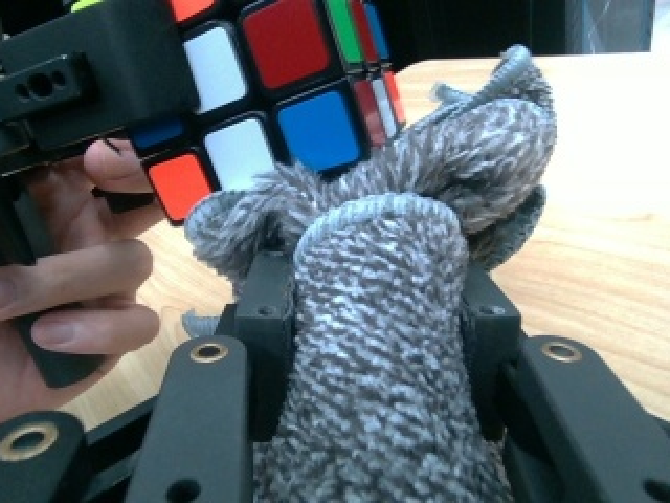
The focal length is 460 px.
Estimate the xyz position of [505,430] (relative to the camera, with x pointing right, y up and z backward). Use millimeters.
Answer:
(28, -30, -76)

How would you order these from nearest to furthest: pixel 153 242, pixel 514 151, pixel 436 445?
1. pixel 436 445
2. pixel 514 151
3. pixel 153 242

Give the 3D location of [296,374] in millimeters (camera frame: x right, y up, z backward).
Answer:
(-6, -20, -74)

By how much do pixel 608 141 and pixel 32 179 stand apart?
356 millimetres

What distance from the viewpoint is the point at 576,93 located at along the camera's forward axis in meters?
0.406

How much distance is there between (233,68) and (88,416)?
0.250m

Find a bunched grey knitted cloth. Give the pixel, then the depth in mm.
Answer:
[382, 315], 74 mm

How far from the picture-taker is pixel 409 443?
0.064 metres

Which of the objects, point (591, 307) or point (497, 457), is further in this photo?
point (591, 307)

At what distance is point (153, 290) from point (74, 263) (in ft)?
0.704

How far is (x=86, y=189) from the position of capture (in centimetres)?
17.6

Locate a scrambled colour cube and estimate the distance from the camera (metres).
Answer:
(283, 78), 0.102 metres

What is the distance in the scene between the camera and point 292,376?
0.074 meters

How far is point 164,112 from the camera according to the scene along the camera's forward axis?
100 mm

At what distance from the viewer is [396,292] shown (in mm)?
76

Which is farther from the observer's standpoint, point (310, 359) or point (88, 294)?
point (88, 294)

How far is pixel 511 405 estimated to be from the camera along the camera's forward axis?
0.074 m

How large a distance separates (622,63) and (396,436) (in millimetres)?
485

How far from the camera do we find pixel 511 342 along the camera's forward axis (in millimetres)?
77
